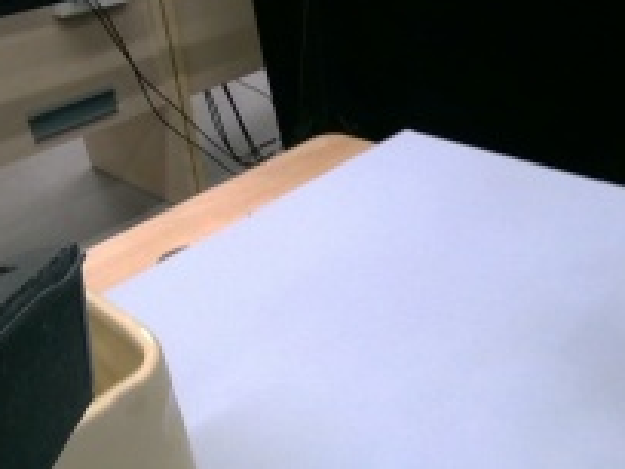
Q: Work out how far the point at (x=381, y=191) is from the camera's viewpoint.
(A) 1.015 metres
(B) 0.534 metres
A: B
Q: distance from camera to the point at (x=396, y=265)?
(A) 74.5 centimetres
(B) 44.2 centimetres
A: B
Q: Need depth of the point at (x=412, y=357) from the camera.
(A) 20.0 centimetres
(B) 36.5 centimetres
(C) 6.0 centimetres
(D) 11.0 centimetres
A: B
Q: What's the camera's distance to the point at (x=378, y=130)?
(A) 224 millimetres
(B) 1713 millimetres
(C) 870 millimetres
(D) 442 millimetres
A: B
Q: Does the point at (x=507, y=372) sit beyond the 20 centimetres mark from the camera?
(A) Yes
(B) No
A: A
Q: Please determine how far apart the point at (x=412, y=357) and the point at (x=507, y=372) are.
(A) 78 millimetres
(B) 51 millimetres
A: B
